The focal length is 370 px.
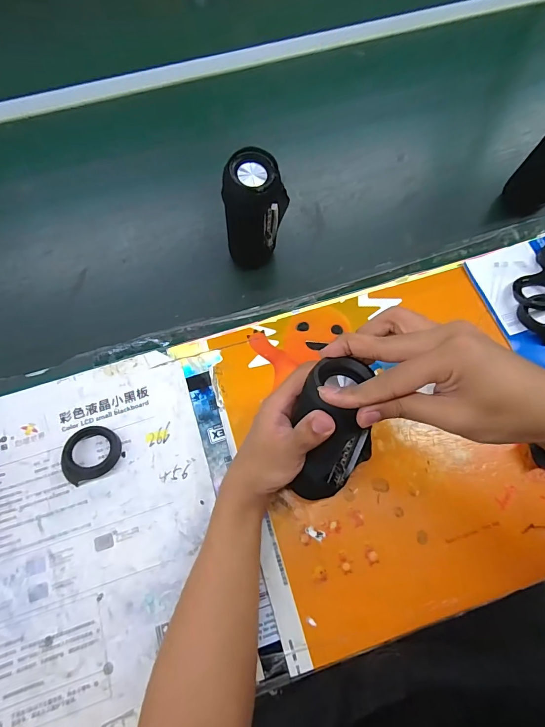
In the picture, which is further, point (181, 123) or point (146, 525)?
point (181, 123)

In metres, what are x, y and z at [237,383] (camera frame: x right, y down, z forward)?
(-0.043, 0.025, 0.459)

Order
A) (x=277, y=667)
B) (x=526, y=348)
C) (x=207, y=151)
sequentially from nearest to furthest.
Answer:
(x=277, y=667)
(x=526, y=348)
(x=207, y=151)

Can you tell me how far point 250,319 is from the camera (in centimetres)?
49.2

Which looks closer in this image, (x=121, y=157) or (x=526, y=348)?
(x=526, y=348)

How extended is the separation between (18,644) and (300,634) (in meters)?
0.28

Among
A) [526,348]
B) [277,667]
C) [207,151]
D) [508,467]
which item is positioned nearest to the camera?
[277,667]

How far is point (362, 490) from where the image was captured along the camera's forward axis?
41.6 centimetres

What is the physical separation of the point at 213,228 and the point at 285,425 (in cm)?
35.9

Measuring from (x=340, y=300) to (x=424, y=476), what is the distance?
24.2cm

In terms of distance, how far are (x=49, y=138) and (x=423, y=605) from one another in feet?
2.93

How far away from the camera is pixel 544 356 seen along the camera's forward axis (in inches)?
18.65

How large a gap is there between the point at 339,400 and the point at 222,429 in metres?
0.20

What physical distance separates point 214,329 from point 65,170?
433 millimetres

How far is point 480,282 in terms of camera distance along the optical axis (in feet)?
1.66

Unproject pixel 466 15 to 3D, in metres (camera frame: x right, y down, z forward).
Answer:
(0.420, -0.754, 0.803)

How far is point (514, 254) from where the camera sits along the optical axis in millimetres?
520

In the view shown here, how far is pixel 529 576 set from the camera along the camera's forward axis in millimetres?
385

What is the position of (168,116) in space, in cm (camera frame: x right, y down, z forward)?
(-19.2, -45.5, 68.3)

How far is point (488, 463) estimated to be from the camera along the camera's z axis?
42.8cm

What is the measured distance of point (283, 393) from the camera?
0.35 m

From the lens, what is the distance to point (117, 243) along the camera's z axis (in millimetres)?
556

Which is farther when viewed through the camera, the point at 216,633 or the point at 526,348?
the point at 526,348
